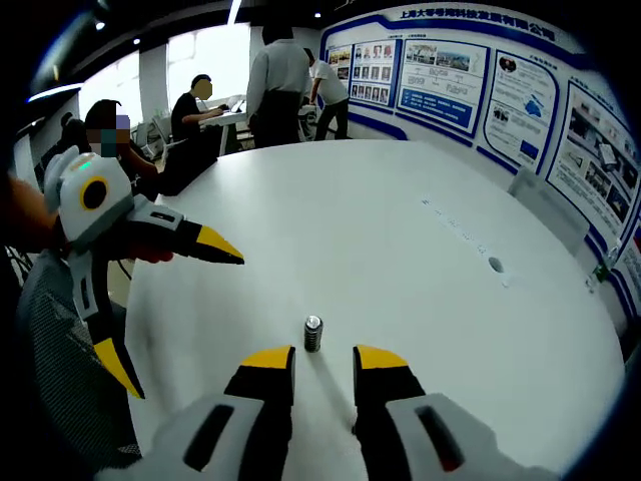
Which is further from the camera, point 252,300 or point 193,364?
point 252,300

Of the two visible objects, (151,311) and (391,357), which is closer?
(391,357)

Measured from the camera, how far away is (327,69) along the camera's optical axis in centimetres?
181.1

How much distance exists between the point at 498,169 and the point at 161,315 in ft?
7.52

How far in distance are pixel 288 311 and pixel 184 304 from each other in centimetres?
13.4

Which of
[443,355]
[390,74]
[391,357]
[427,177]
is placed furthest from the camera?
[390,74]

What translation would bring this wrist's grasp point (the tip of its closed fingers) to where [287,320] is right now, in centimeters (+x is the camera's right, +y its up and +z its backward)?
(-4.3, -1.6, -9.2)

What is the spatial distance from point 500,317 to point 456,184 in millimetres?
466

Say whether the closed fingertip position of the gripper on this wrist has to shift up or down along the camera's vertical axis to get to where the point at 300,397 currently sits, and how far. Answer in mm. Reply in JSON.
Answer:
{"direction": "down", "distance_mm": 75}

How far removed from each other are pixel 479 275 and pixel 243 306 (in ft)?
1.16

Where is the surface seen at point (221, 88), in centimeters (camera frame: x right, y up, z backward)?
(-189.7, 295.3, -274.6)

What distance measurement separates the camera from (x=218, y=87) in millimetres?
2698

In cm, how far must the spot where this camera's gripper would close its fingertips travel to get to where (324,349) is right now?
8.2

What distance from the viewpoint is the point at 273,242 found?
12.01 inches

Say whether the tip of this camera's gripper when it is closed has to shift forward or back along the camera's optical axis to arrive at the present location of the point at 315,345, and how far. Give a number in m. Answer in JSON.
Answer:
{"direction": "forward", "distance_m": 0.056}

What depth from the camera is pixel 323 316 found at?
8.84 inches

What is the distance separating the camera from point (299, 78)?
112.4 centimetres

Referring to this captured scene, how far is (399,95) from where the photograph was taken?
202.3 centimetres

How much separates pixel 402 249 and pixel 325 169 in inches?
11.86

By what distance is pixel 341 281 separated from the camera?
0.26m

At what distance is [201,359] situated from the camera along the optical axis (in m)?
0.17

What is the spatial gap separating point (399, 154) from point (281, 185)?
0.48 metres

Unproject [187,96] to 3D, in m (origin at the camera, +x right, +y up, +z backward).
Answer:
(-1.357, 1.505, -1.362)

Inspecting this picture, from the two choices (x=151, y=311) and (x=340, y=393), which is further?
(x=151, y=311)

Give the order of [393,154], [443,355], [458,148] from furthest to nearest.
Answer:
[458,148]
[393,154]
[443,355]

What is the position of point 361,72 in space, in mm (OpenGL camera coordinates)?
(558, 2663, -2360)

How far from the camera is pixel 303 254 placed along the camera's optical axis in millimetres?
292
